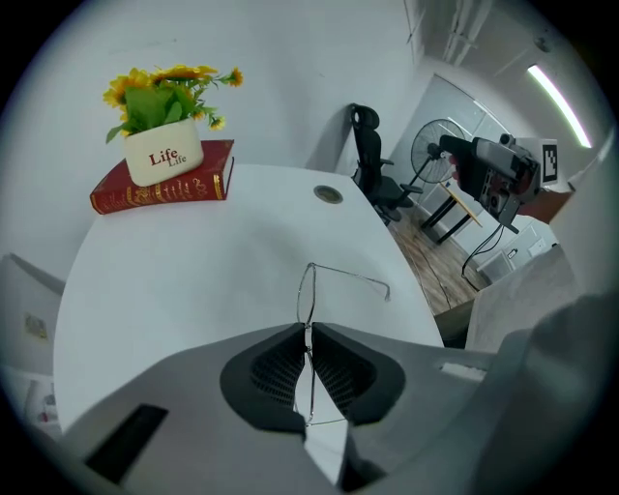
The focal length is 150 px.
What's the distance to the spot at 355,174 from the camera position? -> It's roughly 137.6 cm from the lens.
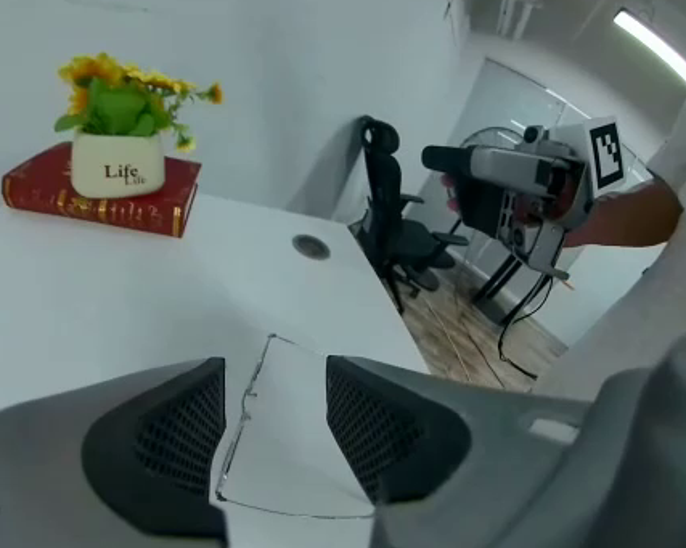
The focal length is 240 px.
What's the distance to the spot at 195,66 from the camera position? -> It's roughly 35.6 cm from the lens.
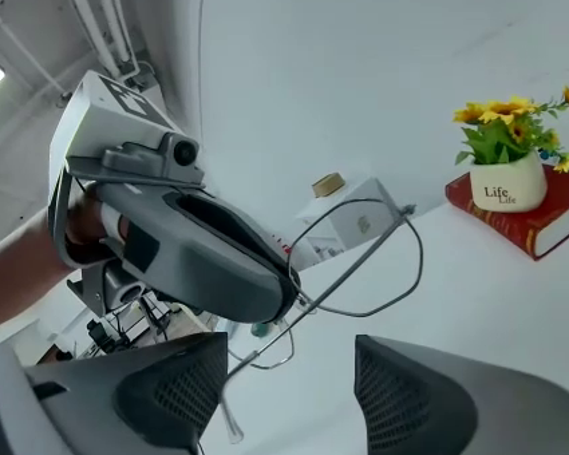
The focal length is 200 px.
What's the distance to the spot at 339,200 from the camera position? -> It's roughly 72.3 cm from the lens.
